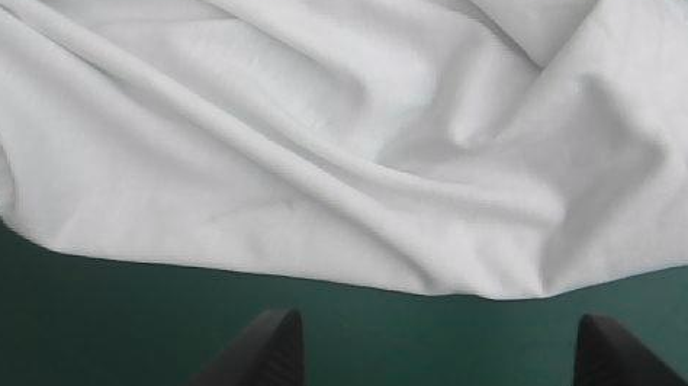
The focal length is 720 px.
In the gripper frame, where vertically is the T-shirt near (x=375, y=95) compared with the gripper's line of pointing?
0.2 inches up.
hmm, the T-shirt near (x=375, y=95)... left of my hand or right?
Left.
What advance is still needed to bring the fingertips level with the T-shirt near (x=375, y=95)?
6.5 inches.
